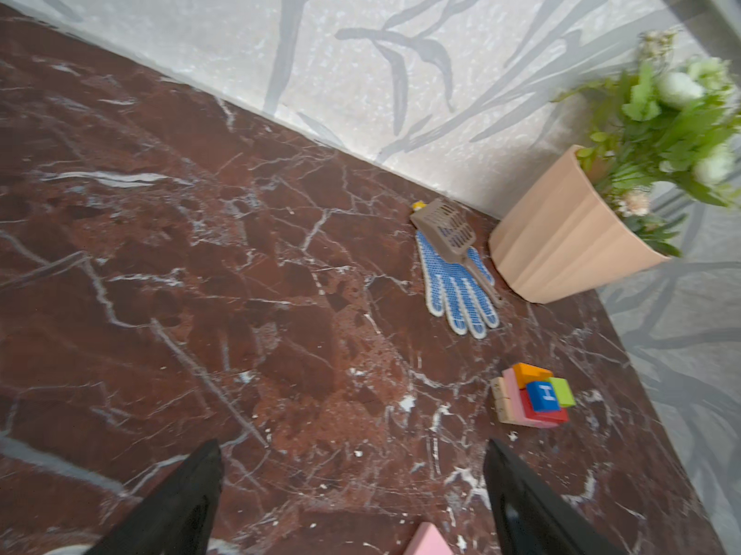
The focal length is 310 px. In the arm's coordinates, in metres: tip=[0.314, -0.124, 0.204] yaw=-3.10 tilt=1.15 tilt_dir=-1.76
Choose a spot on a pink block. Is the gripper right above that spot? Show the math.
Pink block: pixel (425, 538)
Going straight down, the gripper lands at: (231, 495)
Gap right in the picture: about 0.165 m
Gap up in the picture: about -0.028 m
Picture right, in the arm's axes = (cos(yaw), sin(yaw)) = (cos(-3.10), sin(-3.10)) = (-0.999, -0.042)
Picture up, in the arm's axes = (-sin(yaw), cos(yaw)) = (0.042, -0.999)
Move = gap right * picture right + gap up * picture up = 0.165 * (-0.999, -0.042) + (-0.028) * (0.042, -0.999) = (-0.166, 0.021) m
Target = tip + move = (0.314, -0.124) + (-0.166, 0.021) = (0.148, -0.103) m
Length of the move = sqrt((-0.166)^2 + 0.021^2) = 0.167 m
Lined up (within 0.02 m)? 0.167 >= 0.02, so no
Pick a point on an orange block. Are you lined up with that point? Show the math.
Orange block: pixel (527, 372)
Going straight down, the gripper lands at: (231, 495)
Gap right in the picture: about 0.323 m
Gap up in the picture: about 0.124 m
Picture right, in the arm's axes = (cos(yaw), sin(yaw)) = (cos(-3.10), sin(-3.10)) = (-0.999, -0.042)
Picture up, in the arm's axes = (-sin(yaw), cos(yaw)) = (0.042, -0.999)
Move = gap right * picture right + gap up * picture up = 0.323 * (-0.999, -0.042) + 0.124 * (0.042, -0.999) = (-0.317, -0.137) m
Target = tip + move = (0.314, -0.124) + (-0.317, -0.137) = (-0.003, -0.261) m
Length of the move = sqrt((-0.317)^2 + (-0.137)^2) = 0.345 m
Lined up (within 0.02 m)? 0.345 >= 0.02, so no
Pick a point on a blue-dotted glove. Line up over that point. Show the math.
Blue-dotted glove: pixel (455, 297)
Going straight down, the gripper lands at: (231, 495)
Gap right in the picture: about 0.266 m
Gap up in the picture: about 0.232 m
Picture right, in the arm's axes = (cos(yaw), sin(yaw)) = (cos(-3.10), sin(-3.10)) = (-0.999, -0.042)
Picture up, in the arm's axes = (-sin(yaw), cos(yaw)) = (0.042, -0.999)
Move = gap right * picture right + gap up * picture up = 0.266 * (-0.999, -0.042) + 0.232 * (0.042, -0.999) = (-0.256, -0.243) m
Target = tip + move = (0.314, -0.124) + (-0.256, -0.243) = (0.058, -0.367) m
Length of the move = sqrt((-0.256)^2 + (-0.243)^2) = 0.353 m
Already lined up (within 0.02 m)? 0.353 >= 0.02, so no
